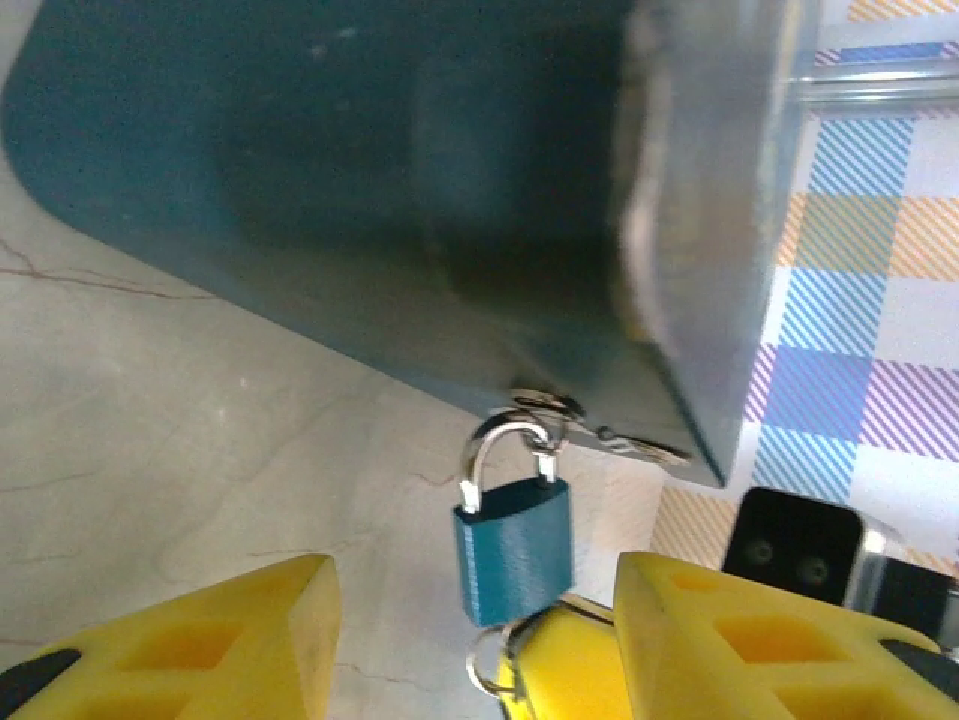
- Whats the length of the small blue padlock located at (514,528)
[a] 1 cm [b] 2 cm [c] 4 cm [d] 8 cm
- c
